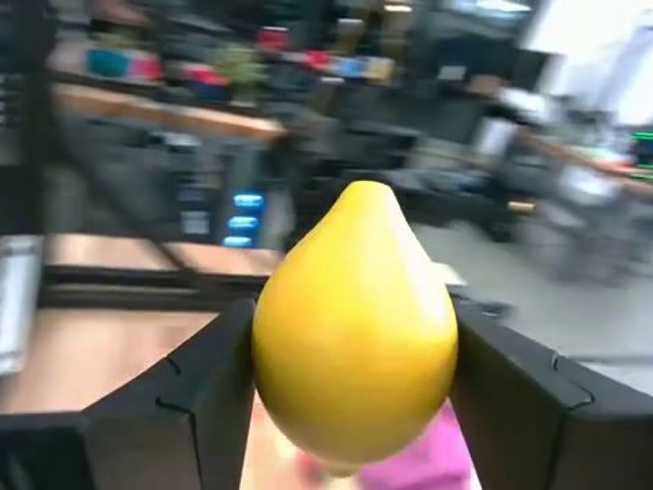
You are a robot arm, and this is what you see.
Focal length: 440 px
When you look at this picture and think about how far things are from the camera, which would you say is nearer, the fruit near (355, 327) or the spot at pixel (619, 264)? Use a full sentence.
For the fruit near (355, 327) versus the spot at pixel (619, 264), closer to the camera is the fruit near (355, 327).
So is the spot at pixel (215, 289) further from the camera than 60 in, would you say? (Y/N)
N.
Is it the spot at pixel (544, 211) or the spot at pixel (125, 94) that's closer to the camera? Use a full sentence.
Out of the spot at pixel (544, 211) and the spot at pixel (125, 94), closest to the camera is the spot at pixel (125, 94).
